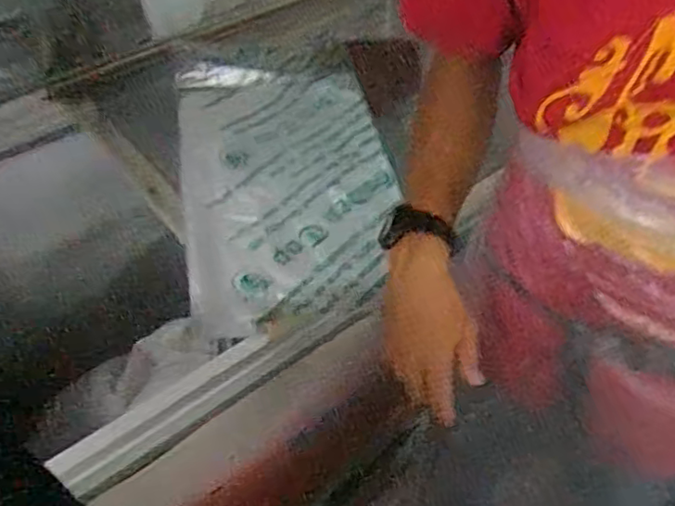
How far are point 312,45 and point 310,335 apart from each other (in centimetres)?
53.6

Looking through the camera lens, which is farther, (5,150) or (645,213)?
(5,150)

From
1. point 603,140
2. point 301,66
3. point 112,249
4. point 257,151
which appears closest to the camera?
point 603,140

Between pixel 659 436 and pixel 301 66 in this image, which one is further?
pixel 301 66

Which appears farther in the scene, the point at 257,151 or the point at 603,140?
the point at 257,151

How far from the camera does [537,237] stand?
0.59 m

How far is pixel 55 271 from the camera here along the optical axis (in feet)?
4.00

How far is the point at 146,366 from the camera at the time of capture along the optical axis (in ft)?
4.17

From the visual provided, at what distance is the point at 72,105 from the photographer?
1.07 metres

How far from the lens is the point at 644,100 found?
1.517ft

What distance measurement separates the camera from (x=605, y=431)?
0.66m

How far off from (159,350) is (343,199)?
62.0 centimetres

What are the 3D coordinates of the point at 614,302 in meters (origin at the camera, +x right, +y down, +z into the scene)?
(0.239, 0.043, 0.557)

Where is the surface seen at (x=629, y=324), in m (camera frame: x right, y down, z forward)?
(0.252, 0.062, 0.557)

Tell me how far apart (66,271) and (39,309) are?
10.5 centimetres

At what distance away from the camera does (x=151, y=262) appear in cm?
121.7

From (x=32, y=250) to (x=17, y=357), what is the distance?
23.7 cm

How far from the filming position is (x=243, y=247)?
31.94 inches

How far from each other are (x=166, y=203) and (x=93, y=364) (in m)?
0.51

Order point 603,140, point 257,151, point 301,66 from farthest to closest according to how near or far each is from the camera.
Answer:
point 301,66
point 257,151
point 603,140

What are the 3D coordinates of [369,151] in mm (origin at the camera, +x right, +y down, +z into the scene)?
(46, -145, 923)

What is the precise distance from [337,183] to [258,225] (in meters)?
0.13

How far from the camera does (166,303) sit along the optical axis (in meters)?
1.28
